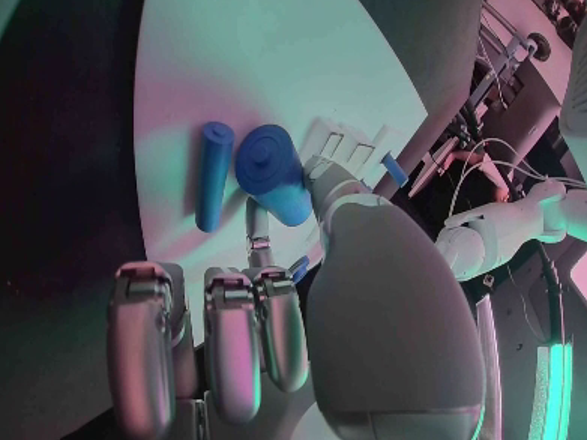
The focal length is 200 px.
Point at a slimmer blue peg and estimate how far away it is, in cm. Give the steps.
Position in the image: (213, 174)
Opposite edges: (210, 232), (218, 121)
Size in the image = sqrt((218 - 210)^2 + (232 - 121)^2) = 111 px
True size ≈ 5.0 cm
Depth = focal length * true size / size in the image = 200 * 5.0 / 111 = 9.0 cm
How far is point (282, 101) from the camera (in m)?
0.10
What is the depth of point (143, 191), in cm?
7.5
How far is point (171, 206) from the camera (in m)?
0.09
